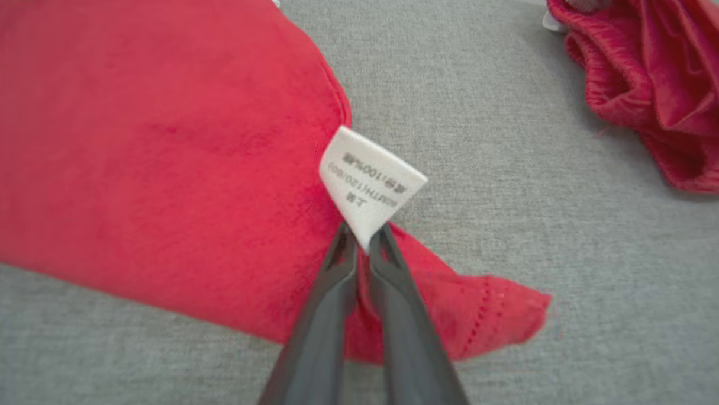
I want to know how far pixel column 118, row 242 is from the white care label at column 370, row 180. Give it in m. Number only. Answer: 0.076
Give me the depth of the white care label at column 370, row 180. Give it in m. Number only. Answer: 0.076
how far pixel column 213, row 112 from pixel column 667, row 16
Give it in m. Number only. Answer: 0.180
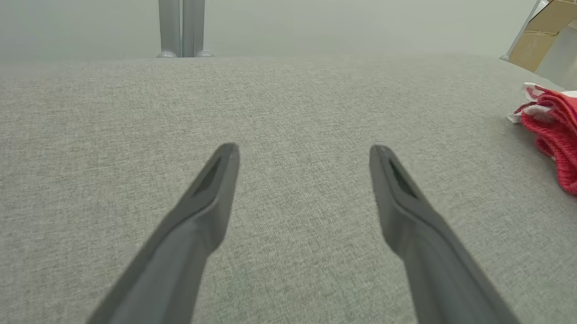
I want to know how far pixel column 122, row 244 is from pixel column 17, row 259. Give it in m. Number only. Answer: 0.039
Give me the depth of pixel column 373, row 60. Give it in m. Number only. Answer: 0.399
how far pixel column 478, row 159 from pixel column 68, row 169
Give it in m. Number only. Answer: 0.277
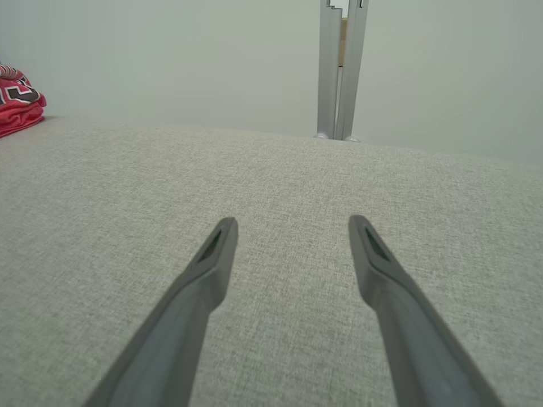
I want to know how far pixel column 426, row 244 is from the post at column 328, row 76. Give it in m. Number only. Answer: 0.459
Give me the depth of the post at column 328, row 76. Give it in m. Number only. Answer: 0.532
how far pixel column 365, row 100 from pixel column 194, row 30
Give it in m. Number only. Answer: 0.375
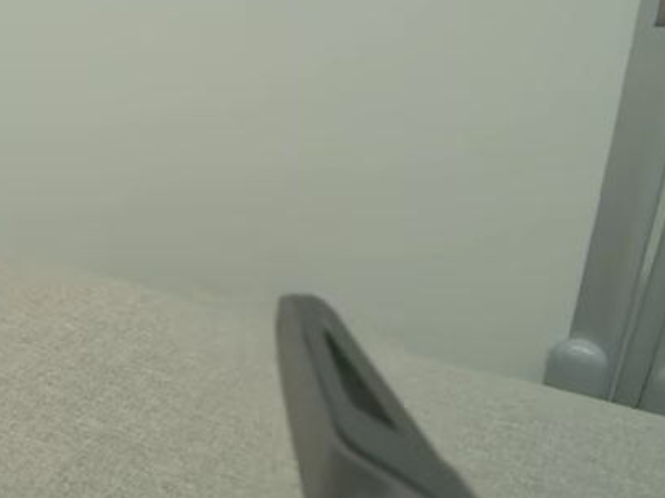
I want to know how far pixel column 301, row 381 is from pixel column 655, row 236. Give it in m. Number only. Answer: 0.580
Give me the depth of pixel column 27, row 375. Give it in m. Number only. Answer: 0.347
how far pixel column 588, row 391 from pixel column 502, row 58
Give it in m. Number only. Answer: 0.257
